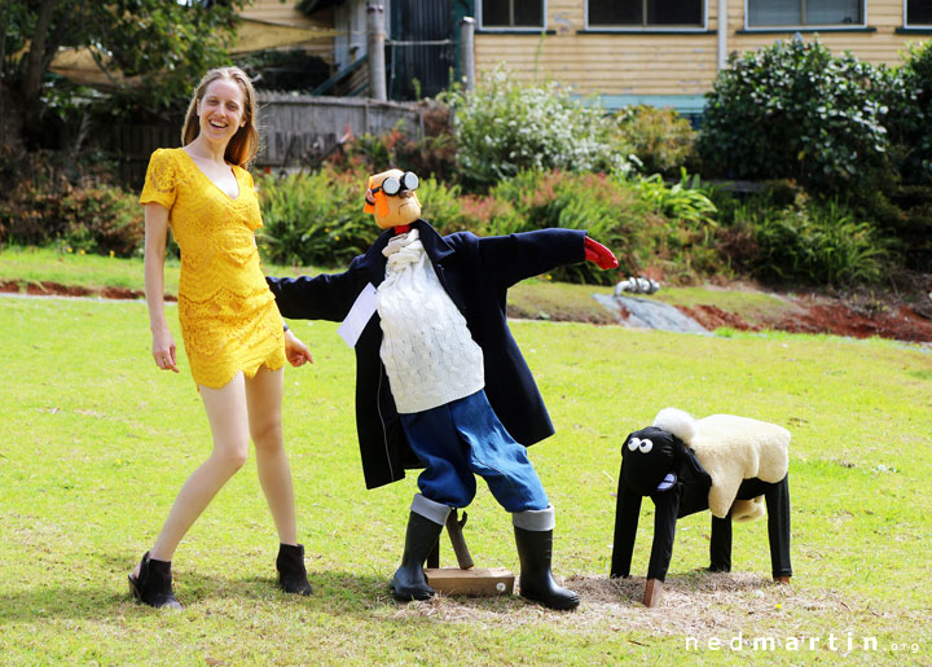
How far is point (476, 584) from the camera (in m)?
4.29
